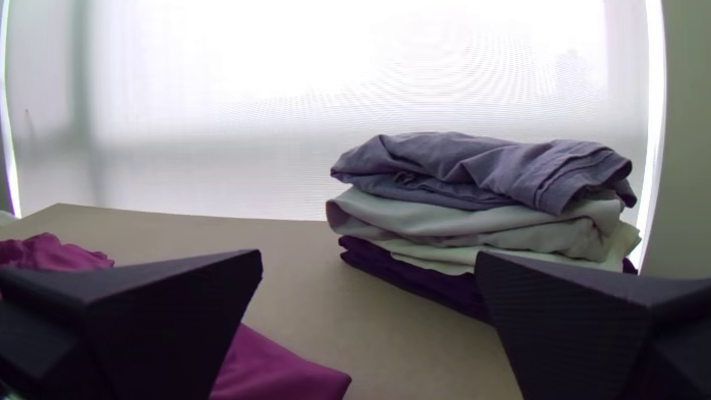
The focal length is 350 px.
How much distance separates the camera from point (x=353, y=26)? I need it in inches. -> 22in
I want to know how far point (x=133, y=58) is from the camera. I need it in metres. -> 0.63m
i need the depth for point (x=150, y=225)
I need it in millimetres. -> 578mm
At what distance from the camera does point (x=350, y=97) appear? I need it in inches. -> 23in
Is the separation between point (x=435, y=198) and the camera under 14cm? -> no
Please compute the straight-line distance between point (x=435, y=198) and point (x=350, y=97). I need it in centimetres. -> 33cm
